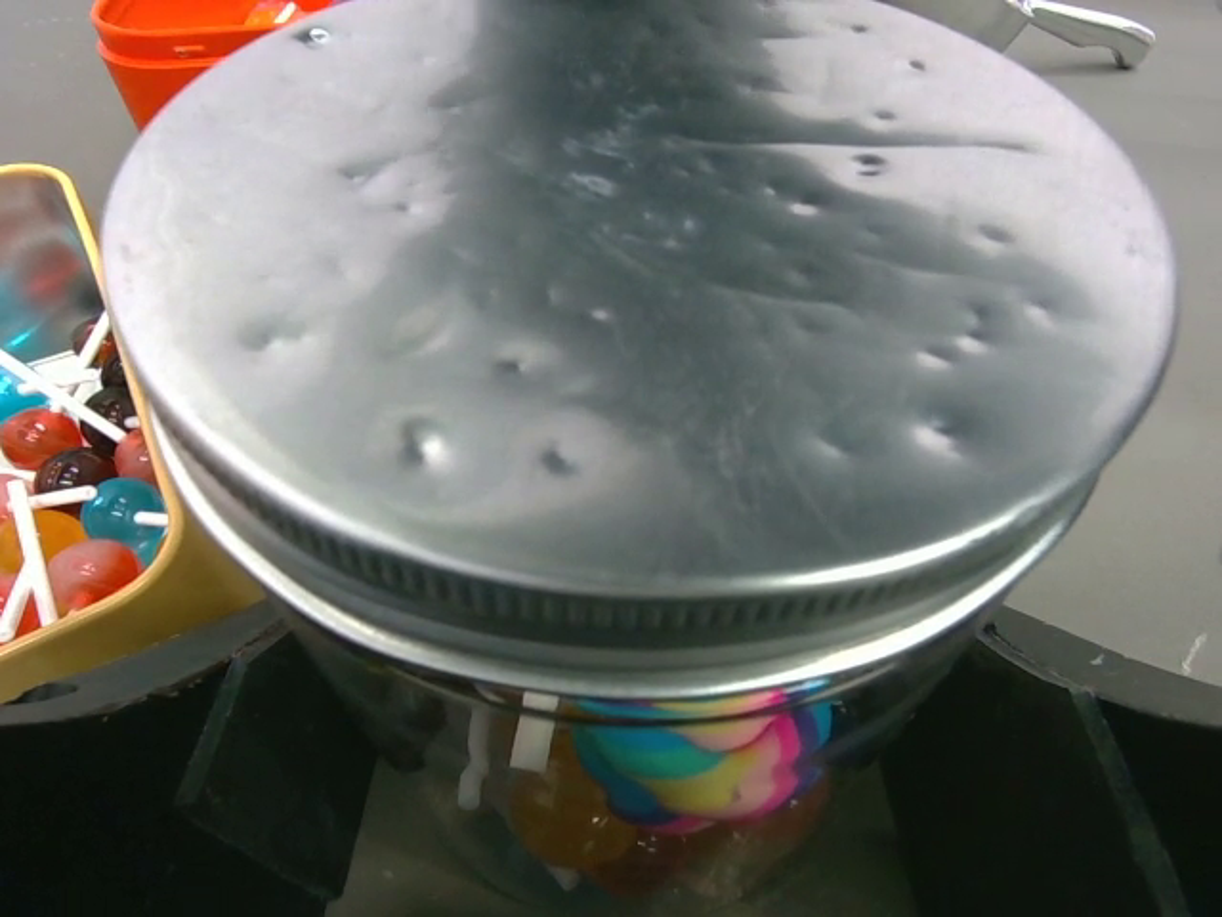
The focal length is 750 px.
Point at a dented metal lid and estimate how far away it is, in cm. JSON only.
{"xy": [659, 342], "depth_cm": 5.0}
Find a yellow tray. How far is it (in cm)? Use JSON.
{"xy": [193, 583], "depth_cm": 10.2}
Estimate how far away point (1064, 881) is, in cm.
7.4
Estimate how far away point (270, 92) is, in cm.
6.5
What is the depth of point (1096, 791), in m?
0.068
